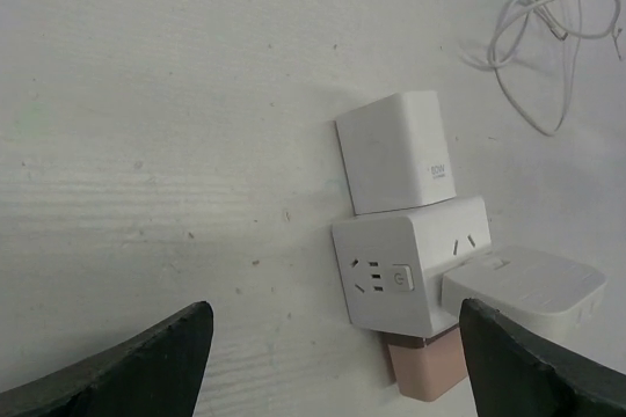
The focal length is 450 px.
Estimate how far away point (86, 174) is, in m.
0.171
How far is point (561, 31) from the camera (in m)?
0.465
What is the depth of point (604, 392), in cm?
7.6
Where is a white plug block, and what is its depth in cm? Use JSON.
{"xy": [392, 138], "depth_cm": 22.1}
